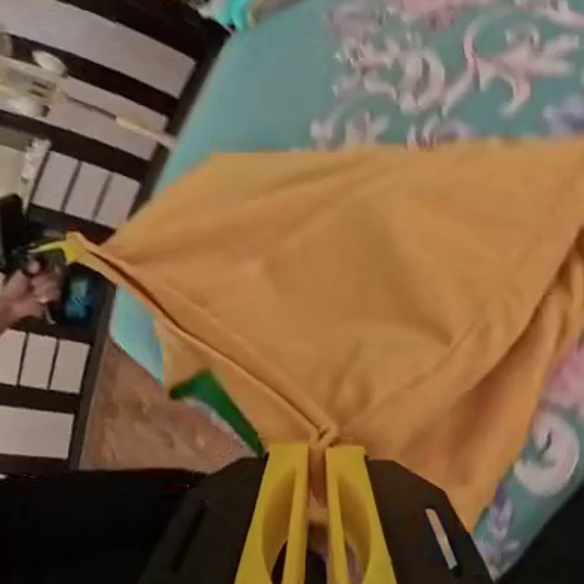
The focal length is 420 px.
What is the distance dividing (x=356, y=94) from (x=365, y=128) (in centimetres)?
6.6

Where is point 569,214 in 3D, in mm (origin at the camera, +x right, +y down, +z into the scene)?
(145, -53, 201)

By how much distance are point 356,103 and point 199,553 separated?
1.512ft

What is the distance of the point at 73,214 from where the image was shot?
2.403 metres

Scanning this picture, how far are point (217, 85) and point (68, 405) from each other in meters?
2.443

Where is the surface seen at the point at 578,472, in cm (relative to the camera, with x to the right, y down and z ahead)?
(14.6, 7.8, 16.5)

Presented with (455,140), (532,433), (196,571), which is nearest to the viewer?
(196,571)

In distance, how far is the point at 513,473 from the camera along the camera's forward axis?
0.621 ft

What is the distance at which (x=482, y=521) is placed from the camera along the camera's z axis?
0.623 ft

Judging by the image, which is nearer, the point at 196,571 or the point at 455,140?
the point at 196,571

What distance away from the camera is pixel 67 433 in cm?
253.0

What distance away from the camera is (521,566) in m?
0.151

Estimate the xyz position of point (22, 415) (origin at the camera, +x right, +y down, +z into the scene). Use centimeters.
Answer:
(-177.4, 66.6, 234.1)

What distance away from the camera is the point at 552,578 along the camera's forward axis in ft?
0.455

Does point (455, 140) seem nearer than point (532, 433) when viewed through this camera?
No

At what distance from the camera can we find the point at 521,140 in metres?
0.283

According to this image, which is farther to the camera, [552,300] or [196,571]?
[552,300]

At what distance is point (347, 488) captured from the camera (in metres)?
0.091

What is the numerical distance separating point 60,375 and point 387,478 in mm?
2890

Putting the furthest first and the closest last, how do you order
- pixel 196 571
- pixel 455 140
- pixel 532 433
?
1. pixel 455 140
2. pixel 532 433
3. pixel 196 571

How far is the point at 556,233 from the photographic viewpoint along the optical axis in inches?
7.81

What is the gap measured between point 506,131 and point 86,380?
2862 millimetres
